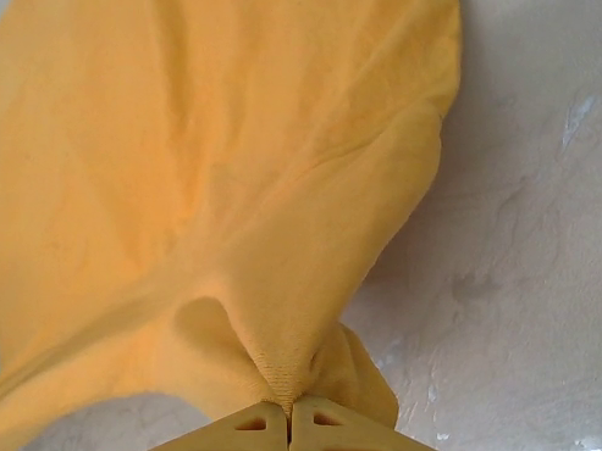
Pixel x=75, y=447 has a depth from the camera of 46.6 centimeters.
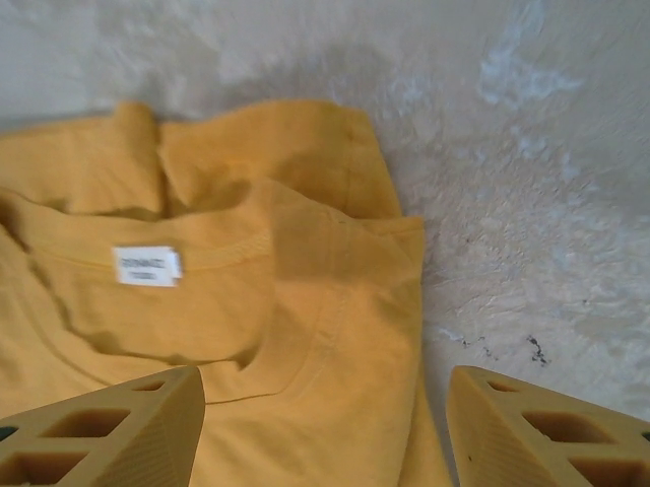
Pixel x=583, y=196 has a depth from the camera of 13.4 centimeters.
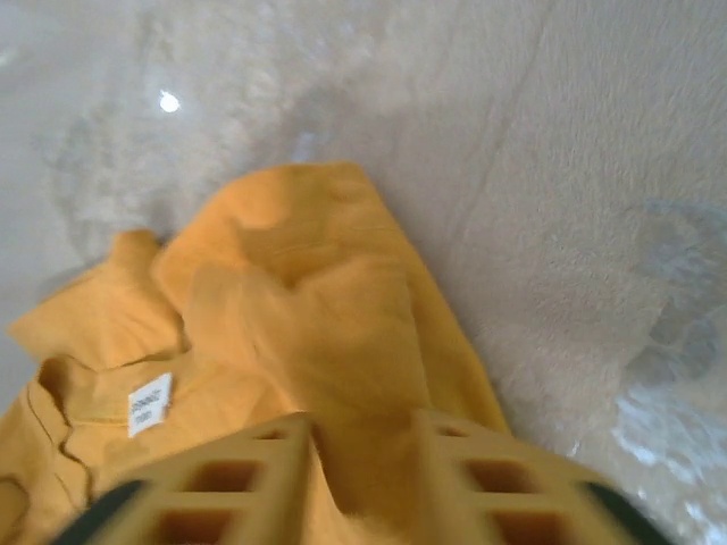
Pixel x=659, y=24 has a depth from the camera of 9.0 centimeters.
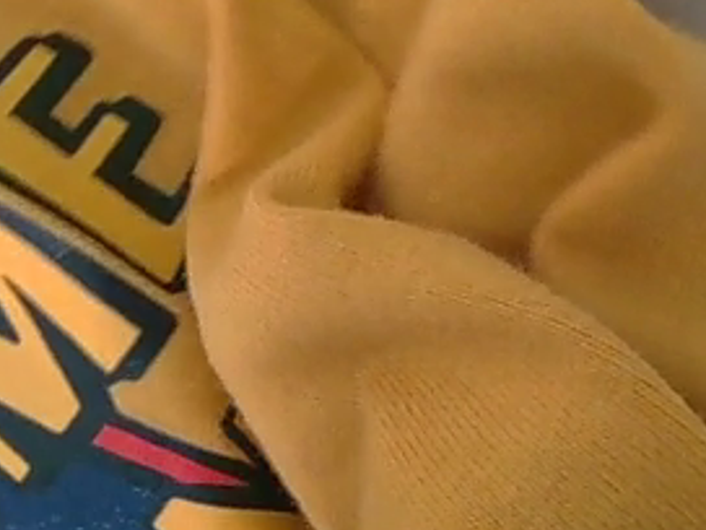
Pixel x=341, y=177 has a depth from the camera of 10.4 centimeters.
